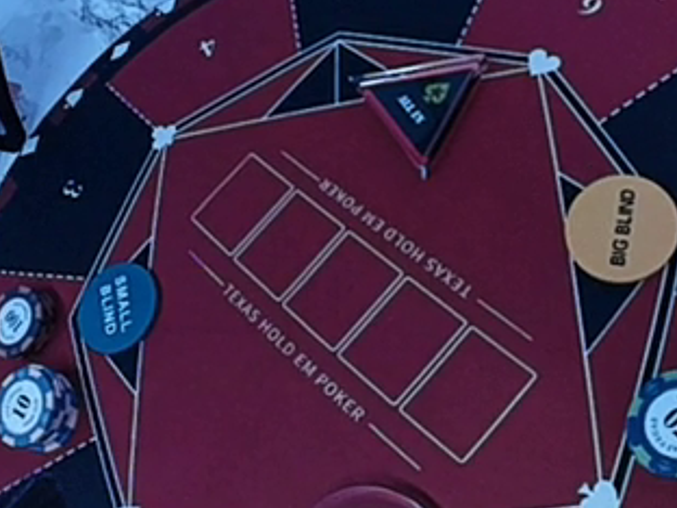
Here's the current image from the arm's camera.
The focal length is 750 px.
1. Can you tell how far the spot at (241, 142) is from the camera?
Approx. 38.8 centimetres.
2. Can you tell how far the spot at (27, 48) is from the camera?
Approx. 50.0 centimetres.
3. Can you tell how far the spot at (194, 298) is from the camera?
Approx. 35.8 centimetres.
4. Can you tell how far the spot at (348, 363) is from the camera?
Approx. 31.8 centimetres.
5. Can you tell how far the spot at (621, 176) is from the camera?
Approx. 30.5 centimetres.
6. Can you tell how far the spot at (326, 324) is from the camera?
Approx. 32.9 centimetres.
7. Please report the distance between the lens and the spot at (163, 396).
Approx. 34.2 centimetres.
